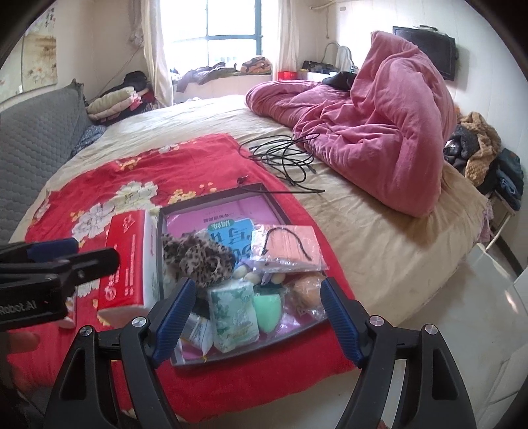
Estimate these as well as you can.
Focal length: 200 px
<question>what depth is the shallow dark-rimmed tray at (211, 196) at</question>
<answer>41.0 cm or so.</answer>
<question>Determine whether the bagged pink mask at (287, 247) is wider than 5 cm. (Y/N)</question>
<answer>Y</answer>
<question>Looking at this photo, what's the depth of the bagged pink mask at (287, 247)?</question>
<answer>26.9 cm from the camera.</answer>
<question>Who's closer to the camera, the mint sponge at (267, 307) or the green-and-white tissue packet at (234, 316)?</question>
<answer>The nearer one is the green-and-white tissue packet.</answer>
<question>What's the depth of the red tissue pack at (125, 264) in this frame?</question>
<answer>It's roughly 22.1 cm from the lens.</answer>
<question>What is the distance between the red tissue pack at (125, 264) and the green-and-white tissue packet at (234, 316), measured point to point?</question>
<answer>That's roughly 15.7 cm.</answer>
